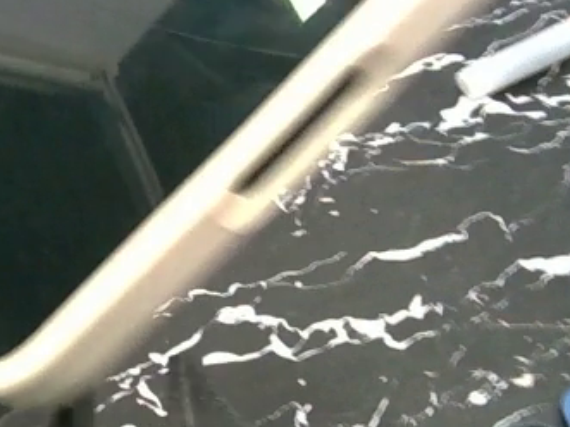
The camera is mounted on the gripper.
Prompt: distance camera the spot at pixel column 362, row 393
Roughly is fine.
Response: 362 mm.

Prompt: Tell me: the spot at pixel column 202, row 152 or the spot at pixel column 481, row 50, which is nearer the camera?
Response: The spot at pixel column 202, row 152.

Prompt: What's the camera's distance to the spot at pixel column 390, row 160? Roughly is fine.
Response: 465 mm.

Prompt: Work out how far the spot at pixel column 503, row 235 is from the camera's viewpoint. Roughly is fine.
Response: 412 mm.

